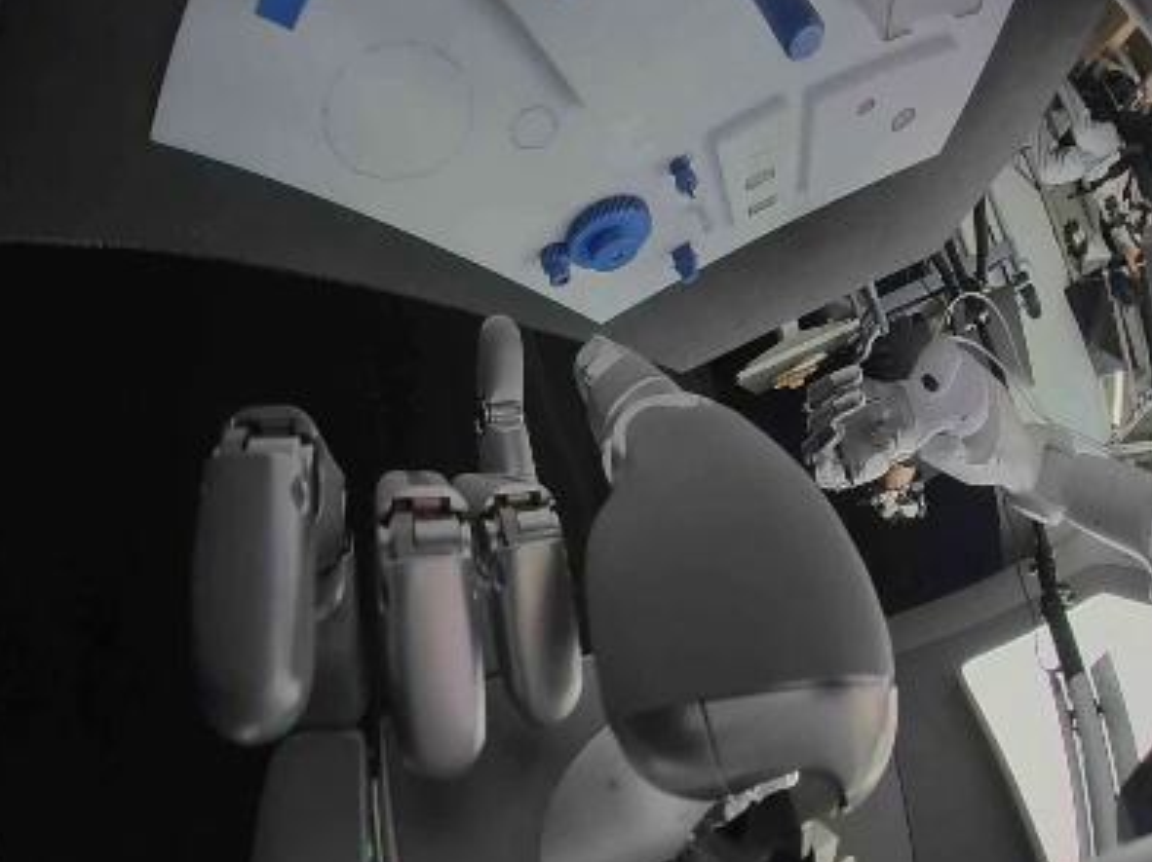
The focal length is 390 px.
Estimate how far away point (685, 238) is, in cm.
30.5
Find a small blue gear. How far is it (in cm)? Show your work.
Location: (606, 232)
Endpoints: (609, 200), (609, 270)
Span in pixels = 270 - 200 = 70 px
Real span ≈ 4.2 cm
Depth = focal length * real span / span in pixels = 390 * 4.2 / 70 = 23.4 cm
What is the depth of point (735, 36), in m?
0.133
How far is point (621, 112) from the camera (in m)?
0.162
